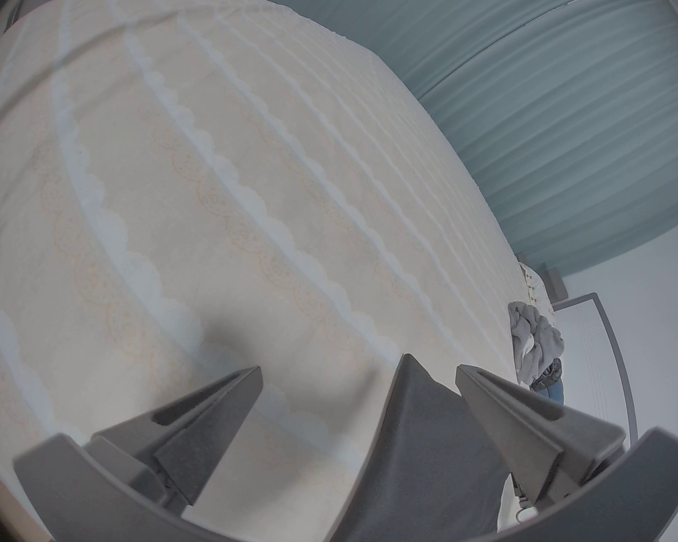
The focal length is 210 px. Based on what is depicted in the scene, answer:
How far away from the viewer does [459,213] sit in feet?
1.426

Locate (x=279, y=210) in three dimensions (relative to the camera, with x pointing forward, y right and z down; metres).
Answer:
(0.142, -0.041, -0.041)

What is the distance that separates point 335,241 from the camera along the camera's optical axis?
164 mm

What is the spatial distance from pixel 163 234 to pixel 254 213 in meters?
0.055

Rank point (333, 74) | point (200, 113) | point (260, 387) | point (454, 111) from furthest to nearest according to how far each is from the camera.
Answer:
1. point (454, 111)
2. point (333, 74)
3. point (200, 113)
4. point (260, 387)

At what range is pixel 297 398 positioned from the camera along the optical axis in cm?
10.6

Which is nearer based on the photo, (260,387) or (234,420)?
(234,420)

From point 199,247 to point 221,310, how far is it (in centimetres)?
3.5

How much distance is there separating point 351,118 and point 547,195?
150.4 cm

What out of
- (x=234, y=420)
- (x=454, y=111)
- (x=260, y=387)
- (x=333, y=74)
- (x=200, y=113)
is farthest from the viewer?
(x=454, y=111)

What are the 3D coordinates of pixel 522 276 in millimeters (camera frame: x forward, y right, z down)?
(997, 1072, 36)

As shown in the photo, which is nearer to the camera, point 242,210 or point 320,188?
point 242,210

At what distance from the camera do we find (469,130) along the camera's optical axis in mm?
1005

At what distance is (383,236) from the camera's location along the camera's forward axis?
0.676ft

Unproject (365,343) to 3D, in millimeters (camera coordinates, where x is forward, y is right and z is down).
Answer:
(148, 19, 52)

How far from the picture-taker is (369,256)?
7.18 inches

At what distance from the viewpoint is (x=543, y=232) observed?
1116 millimetres

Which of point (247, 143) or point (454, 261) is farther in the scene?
point (454, 261)

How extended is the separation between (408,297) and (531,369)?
1.469 feet

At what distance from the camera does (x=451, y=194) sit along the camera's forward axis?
450 millimetres

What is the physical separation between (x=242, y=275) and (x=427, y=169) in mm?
424

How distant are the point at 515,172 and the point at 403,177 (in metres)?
1.307

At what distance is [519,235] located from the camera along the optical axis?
1.204 metres
